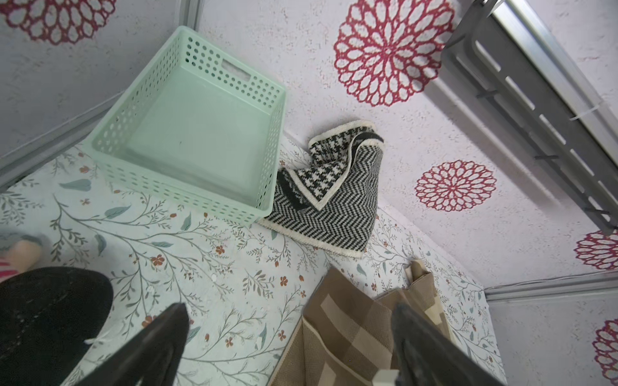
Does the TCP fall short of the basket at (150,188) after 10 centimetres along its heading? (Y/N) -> Y.
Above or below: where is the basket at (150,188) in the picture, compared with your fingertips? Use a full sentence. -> The basket at (150,188) appears above the fingertips in the picture.
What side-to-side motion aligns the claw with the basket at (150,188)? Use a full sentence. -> In the left-right direction, the basket at (150,188) is displaced from the claw by 21.5 centimetres left.
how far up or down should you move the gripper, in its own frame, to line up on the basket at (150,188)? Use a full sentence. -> The gripper's vertical error to the basket at (150,188), expressed in its own frame, is 5.5 centimetres down.
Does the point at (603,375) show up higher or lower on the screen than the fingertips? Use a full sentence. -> In the photo, the point at (603,375) appears lower than the fingertips.
